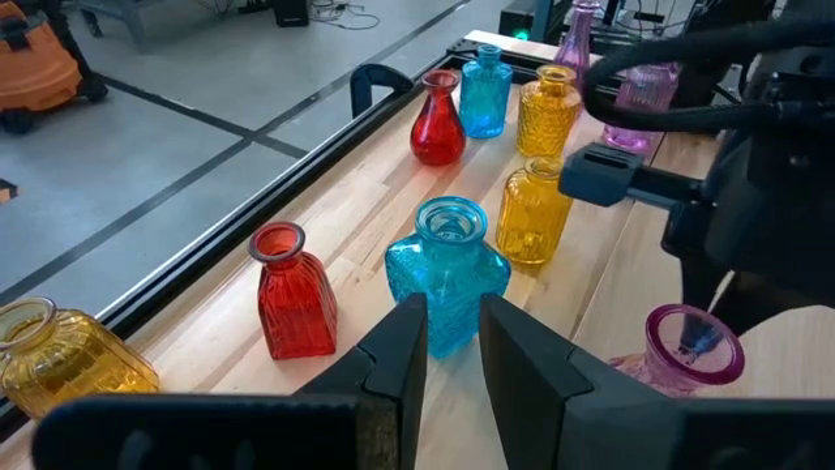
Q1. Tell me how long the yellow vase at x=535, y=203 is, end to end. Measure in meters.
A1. 0.100 m

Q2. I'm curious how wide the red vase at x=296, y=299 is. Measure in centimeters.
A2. 5.0 cm

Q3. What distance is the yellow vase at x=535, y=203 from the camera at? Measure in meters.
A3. 0.361 m

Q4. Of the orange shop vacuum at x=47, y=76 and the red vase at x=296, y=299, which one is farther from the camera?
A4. The orange shop vacuum

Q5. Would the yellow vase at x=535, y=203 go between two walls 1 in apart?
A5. No

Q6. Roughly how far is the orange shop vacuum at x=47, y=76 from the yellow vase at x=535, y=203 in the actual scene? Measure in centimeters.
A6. 280.2 cm

